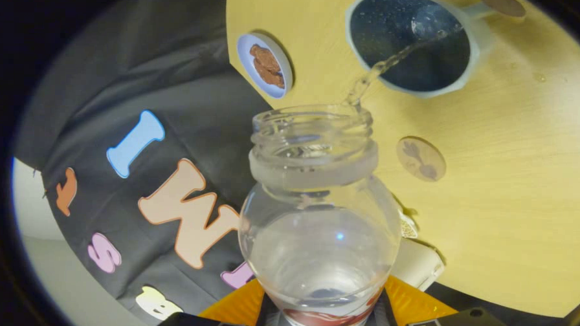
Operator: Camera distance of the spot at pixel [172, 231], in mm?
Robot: 650
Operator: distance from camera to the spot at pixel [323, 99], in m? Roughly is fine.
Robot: 0.40
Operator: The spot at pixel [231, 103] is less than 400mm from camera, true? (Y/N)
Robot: N.
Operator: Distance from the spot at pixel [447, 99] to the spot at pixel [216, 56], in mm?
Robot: 840
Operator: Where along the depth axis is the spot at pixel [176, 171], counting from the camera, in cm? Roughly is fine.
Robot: 68
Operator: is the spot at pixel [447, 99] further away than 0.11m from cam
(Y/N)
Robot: Y.
